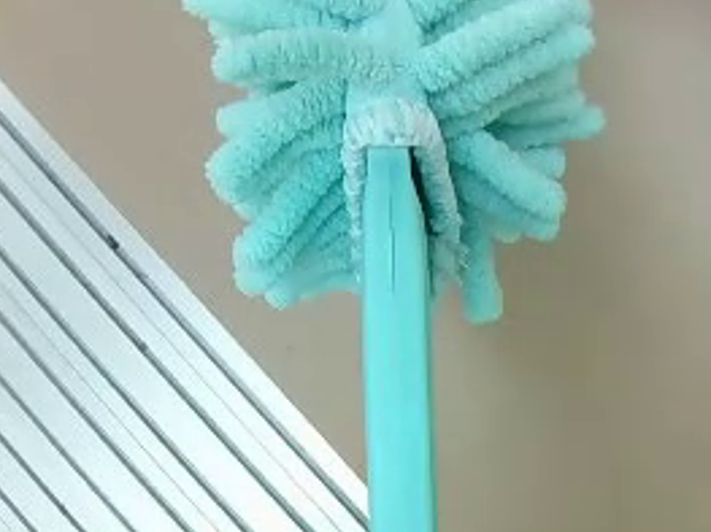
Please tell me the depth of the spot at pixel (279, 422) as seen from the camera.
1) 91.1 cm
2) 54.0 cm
2
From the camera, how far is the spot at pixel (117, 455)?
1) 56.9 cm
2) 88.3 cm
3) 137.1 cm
1
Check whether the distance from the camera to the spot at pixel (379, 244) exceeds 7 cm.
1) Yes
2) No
1
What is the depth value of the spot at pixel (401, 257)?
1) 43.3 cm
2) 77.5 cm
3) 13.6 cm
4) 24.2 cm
3
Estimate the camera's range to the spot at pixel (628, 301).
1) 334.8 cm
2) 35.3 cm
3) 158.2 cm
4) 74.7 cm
2
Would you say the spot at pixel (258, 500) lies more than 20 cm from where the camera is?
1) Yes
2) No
1
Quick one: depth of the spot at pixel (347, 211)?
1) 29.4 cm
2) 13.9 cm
2
